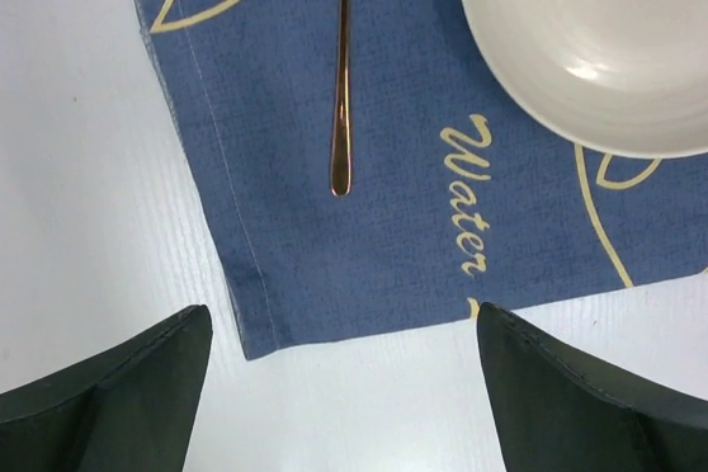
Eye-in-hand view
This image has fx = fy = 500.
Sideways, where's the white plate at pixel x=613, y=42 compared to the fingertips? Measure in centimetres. Taken left-right from the claw, the white plate at pixel x=613, y=42 is located 13.2 centimetres right.
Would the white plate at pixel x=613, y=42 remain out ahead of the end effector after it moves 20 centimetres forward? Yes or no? No
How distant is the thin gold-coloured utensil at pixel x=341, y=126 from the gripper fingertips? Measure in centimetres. Measured from the fingertips, the thin gold-coloured utensil at pixel x=341, y=126 is 13.9 centimetres away.
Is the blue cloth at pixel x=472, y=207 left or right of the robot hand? With respect to the fingers, the blue cloth at pixel x=472, y=207 is located on the right.
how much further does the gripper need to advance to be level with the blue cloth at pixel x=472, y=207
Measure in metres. The axial distance from the jaws to the blue cloth at pixel x=472, y=207 is 0.112 metres.
